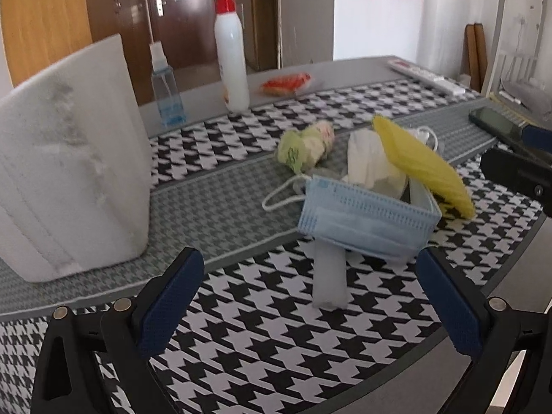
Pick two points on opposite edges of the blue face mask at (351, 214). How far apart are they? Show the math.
Physical size ≈ 4.3 cm
Edges: (349, 249), (353, 185)
Size in pixels = √((353 - 349)² + (249 - 185)²) = 64 px
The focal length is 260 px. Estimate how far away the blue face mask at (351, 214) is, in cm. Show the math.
Distance from the camera = focal length × physical size / size in pixels = 260 × 4.3 / 64 = 17.5 cm
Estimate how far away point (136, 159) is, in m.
0.214
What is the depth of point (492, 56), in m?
1.036
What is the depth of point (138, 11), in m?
1.875
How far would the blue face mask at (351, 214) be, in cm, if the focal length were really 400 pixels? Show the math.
Distance from the camera = focal length × physical size / size in pixels = 400 × 4.3 / 64 = 26.9 cm
